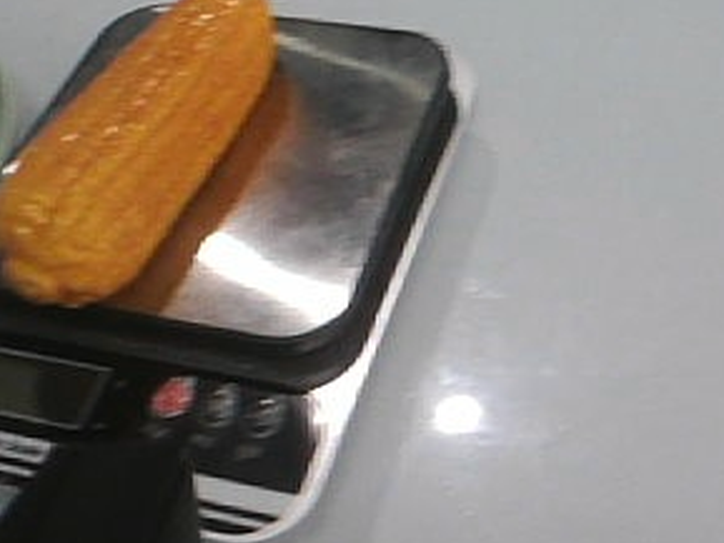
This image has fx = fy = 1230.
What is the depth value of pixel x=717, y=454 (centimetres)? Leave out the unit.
35.6
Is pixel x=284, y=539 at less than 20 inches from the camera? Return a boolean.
true
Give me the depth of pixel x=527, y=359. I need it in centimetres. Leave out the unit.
38.8
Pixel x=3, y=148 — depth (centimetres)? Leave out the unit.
44.6
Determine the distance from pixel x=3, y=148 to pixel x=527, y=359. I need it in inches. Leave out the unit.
7.9
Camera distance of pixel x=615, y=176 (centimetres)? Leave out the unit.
43.0
